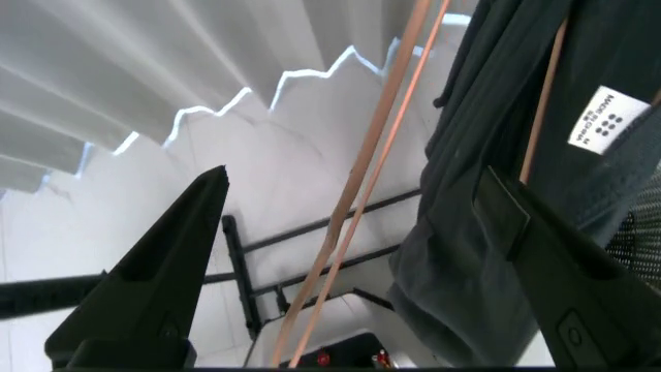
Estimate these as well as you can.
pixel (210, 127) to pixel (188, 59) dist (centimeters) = 31
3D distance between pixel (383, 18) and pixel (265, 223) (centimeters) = 72
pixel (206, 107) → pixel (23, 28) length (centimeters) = 54
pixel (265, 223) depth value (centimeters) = 111
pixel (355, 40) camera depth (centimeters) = 105
